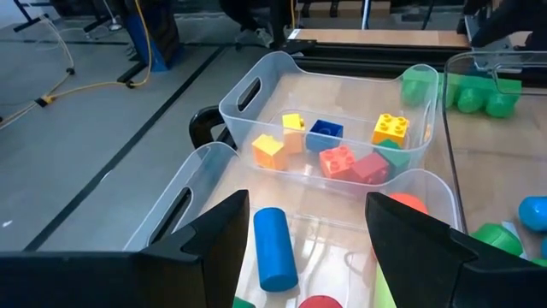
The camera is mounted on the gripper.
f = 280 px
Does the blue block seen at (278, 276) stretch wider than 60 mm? nope
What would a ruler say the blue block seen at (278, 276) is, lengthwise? about 66 mm
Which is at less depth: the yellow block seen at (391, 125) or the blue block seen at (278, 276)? the blue block
